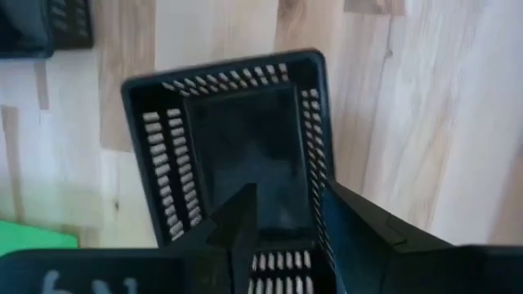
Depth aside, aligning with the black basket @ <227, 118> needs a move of 39 millimetres left and 8 millimetres up.
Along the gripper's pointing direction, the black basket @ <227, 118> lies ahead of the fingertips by 96 millimetres.
